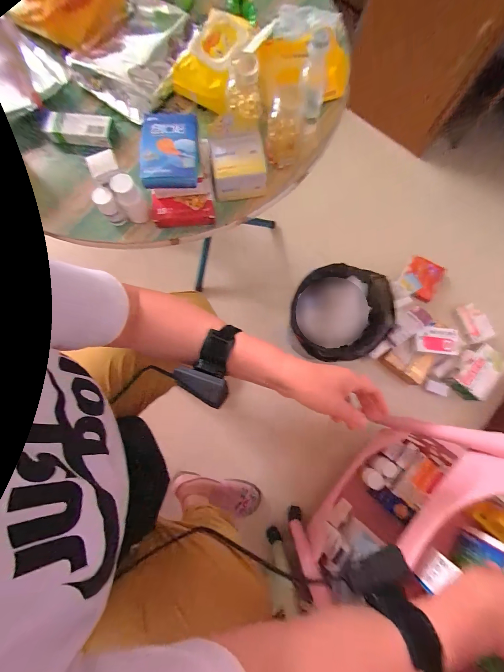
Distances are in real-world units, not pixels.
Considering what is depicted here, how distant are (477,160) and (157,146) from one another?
3.607 ft

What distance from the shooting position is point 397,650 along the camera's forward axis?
9.57 inches

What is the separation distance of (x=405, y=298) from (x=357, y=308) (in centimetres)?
24.1

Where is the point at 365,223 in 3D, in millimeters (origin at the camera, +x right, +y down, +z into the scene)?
(537, -531, 1259)

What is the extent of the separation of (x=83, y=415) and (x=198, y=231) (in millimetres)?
279

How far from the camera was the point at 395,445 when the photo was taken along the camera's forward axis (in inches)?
25.52

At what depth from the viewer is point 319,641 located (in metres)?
0.249

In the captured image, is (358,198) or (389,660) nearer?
(389,660)

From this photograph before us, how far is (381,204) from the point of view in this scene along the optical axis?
1153 millimetres

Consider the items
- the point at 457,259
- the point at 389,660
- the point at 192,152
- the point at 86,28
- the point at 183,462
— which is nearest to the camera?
the point at 389,660

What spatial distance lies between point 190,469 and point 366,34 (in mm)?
1046

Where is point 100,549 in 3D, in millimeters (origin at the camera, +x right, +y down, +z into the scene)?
(-129, 182, 227)

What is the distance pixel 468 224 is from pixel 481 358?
25.02 inches

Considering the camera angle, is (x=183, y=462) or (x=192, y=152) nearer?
(x=192, y=152)

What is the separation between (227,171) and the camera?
358 mm

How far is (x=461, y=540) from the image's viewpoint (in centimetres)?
41.5

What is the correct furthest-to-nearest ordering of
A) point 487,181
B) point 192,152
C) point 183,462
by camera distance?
point 487,181
point 183,462
point 192,152

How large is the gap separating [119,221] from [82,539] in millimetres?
373

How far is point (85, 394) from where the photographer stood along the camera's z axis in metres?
0.284

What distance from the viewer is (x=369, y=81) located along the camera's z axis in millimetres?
644

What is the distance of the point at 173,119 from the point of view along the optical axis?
0.338m

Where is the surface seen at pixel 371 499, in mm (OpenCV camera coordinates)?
(288, 393, 641)
